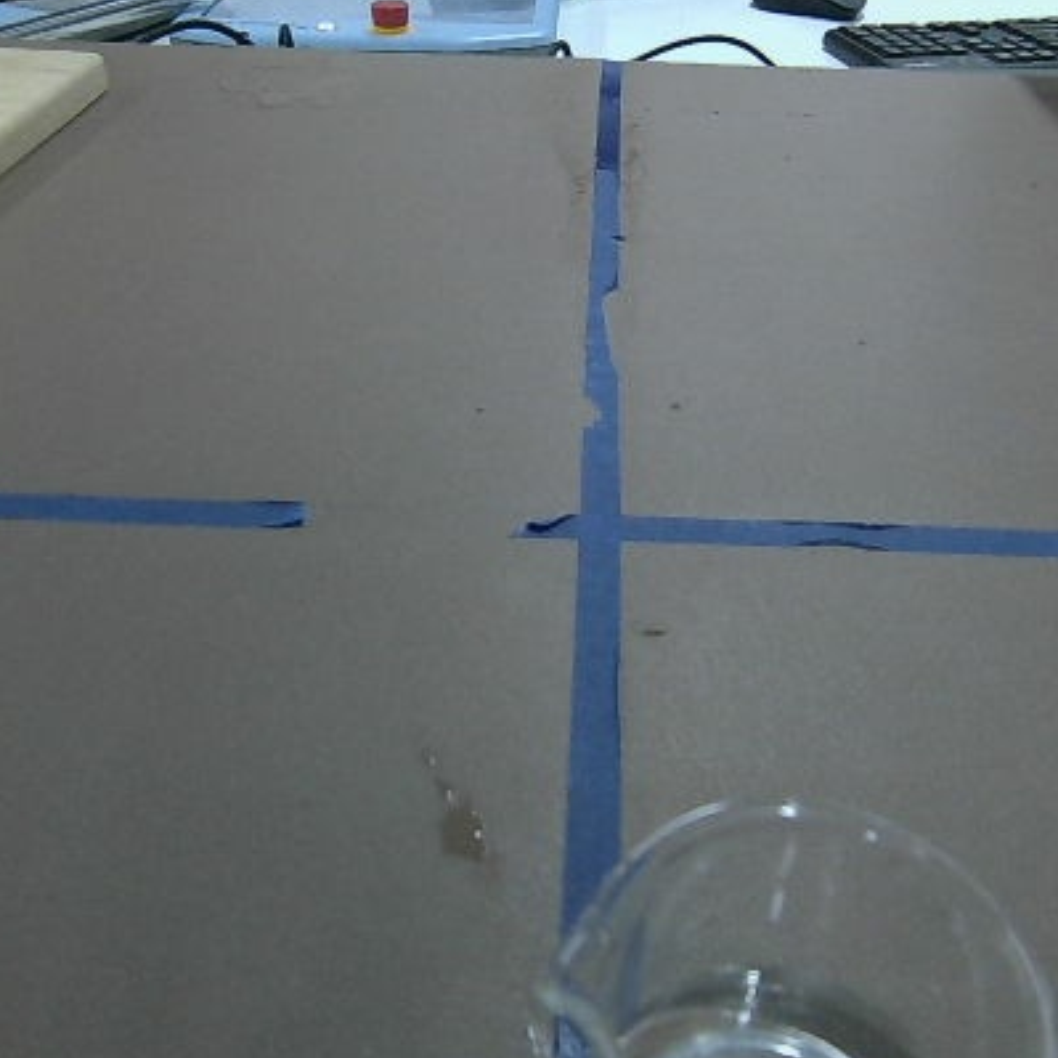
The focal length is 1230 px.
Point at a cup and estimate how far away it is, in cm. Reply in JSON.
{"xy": [791, 942], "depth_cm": 20.3}
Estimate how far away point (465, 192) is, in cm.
47.7
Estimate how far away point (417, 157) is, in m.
0.506
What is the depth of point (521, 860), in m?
0.215
